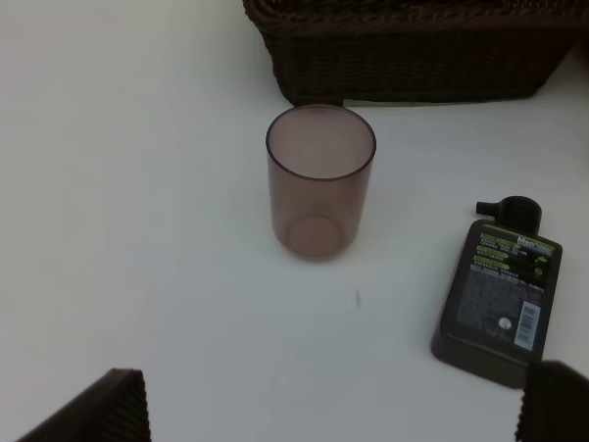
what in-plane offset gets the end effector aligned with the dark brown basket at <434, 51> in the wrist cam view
Jog 91 mm right and 27 mm up.
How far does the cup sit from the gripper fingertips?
Looks like 305 mm.
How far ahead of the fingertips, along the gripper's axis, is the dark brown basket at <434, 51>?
Around 394 mm forward.
